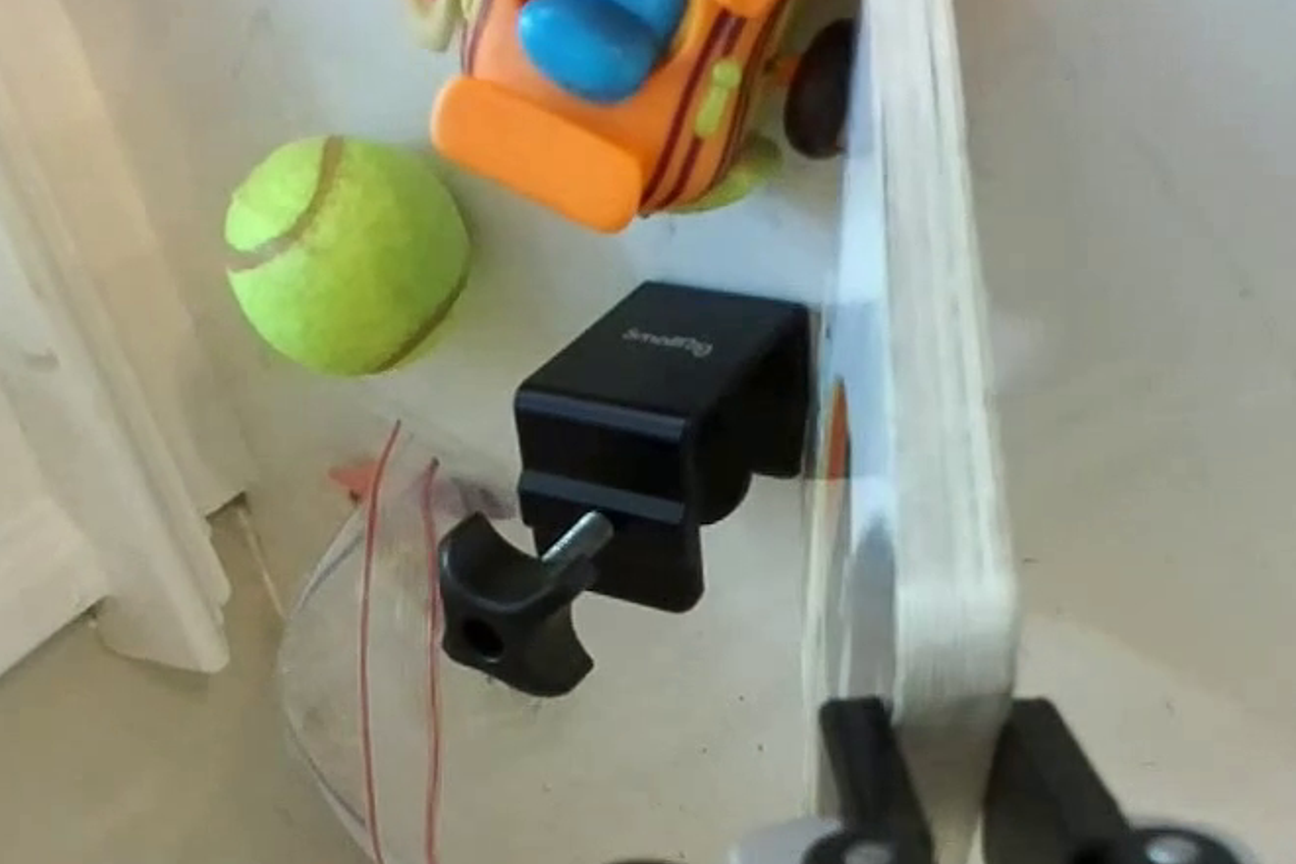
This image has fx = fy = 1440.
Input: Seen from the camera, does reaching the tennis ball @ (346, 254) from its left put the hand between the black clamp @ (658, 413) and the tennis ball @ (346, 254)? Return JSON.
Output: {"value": "no"}
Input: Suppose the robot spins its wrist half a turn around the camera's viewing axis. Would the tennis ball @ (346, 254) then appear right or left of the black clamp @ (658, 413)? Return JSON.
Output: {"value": "right"}
